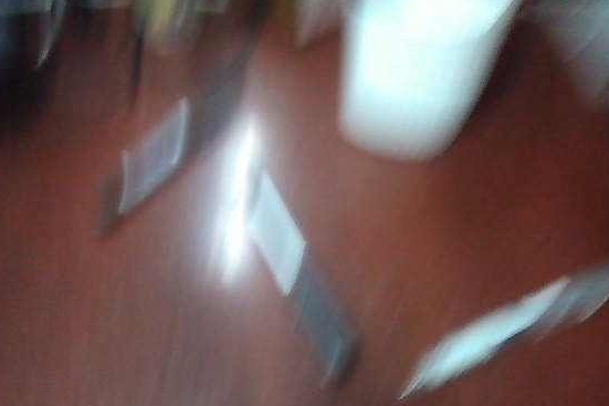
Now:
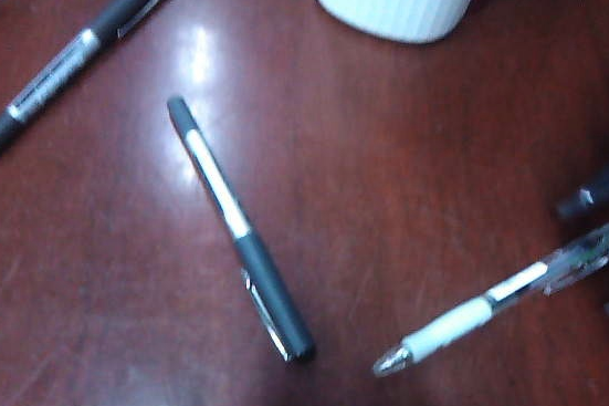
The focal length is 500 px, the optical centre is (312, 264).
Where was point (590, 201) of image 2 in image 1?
moved
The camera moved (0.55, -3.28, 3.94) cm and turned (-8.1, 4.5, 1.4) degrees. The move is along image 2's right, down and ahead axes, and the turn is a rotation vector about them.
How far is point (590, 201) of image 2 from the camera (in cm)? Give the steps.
Match in image 1: it moved, so can't triangulate
Depth ≈ 21.2 cm
